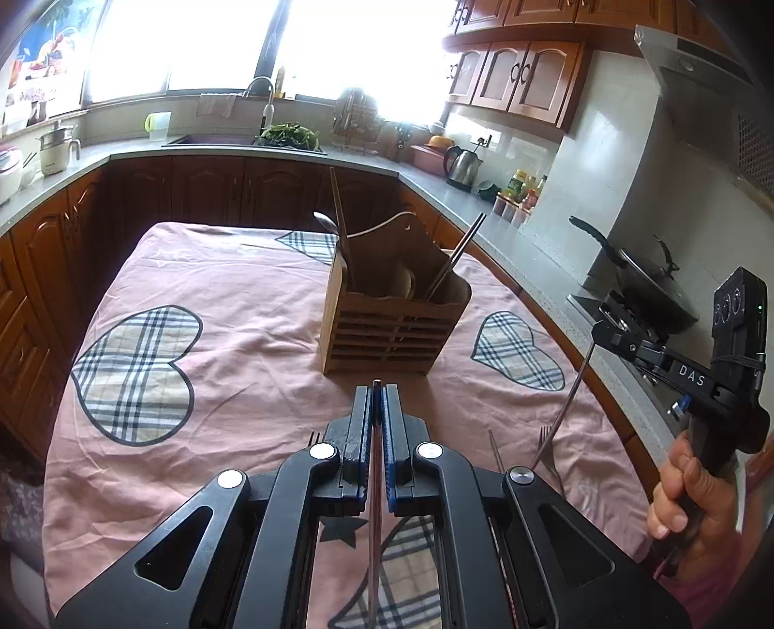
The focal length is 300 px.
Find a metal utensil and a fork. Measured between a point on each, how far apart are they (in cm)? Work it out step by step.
Metal utensil: at (320, 217), depth ≈ 28.6 cm
Fork: at (549, 461), depth ≈ 30.7 cm
Offset across the image ≈ 40.5 cm
Depth offset = 30.7 - 28.6 = 2.1 cm
Total distance = sqrt(offset across the image^2 + depth offset^2) = sqrt(40.5^2 + 2.1^2) = 40.6 cm
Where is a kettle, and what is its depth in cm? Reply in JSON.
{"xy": [463, 171], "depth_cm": 139.2}
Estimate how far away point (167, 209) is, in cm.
107.4
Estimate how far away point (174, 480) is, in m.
0.188
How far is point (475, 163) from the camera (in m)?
1.362
